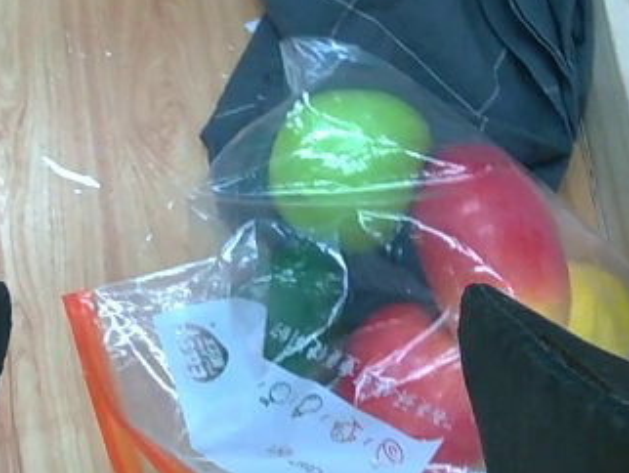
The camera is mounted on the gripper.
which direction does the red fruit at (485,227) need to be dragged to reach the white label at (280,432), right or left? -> left
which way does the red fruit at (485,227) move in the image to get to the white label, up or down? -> down
